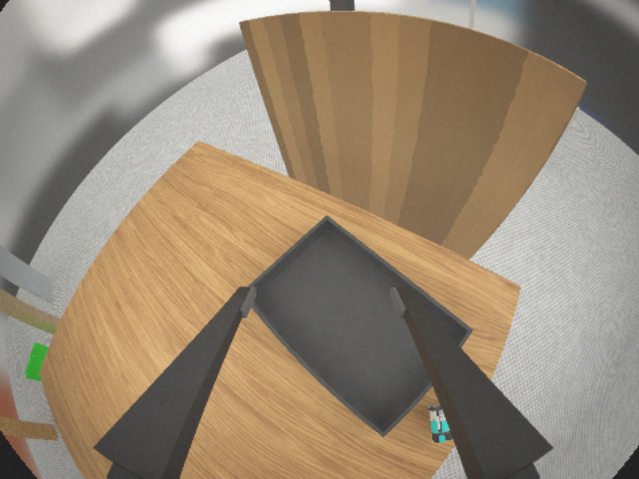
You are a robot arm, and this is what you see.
Give me the side offset to the tray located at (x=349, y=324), measured from the fingertips.
0.040 m to the right
Would a 0.05 m advance of the TCP along its approach vector fall short of the battery?
no
Tell me the along-axis distance from the gripper's tips to the tray.
~0.180 m
